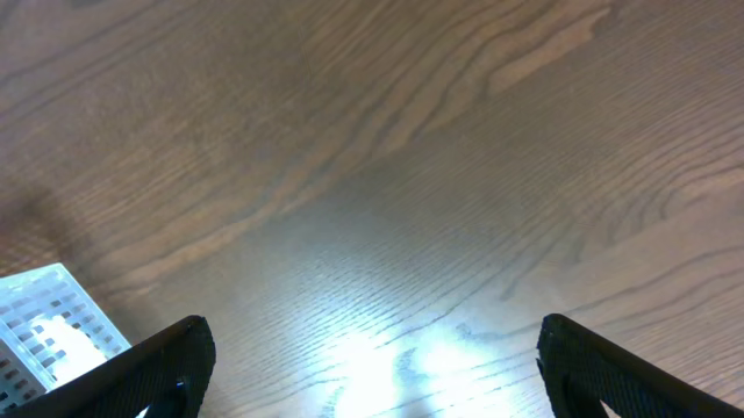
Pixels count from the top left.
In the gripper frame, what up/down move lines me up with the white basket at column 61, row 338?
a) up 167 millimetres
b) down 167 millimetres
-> b
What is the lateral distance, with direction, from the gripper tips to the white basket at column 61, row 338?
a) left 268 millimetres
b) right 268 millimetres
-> a
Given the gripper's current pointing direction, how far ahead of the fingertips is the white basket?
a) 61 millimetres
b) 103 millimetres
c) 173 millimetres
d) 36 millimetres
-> c
